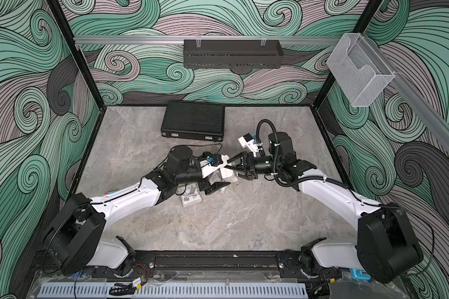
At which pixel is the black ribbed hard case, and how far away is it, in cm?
(212, 115), 115.0 cm
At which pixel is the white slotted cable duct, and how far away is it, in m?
(169, 290), 0.708 m
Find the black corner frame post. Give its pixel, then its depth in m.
(99, 103), 1.237 m
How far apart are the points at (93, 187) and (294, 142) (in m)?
0.93
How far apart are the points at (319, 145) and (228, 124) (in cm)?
43.9
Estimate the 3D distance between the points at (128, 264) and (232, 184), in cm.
47.3
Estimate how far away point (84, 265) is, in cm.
45.2
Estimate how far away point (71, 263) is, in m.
0.41
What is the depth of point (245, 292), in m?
0.71
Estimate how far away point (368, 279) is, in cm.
71.1
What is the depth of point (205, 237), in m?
0.81
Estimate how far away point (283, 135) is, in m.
0.68
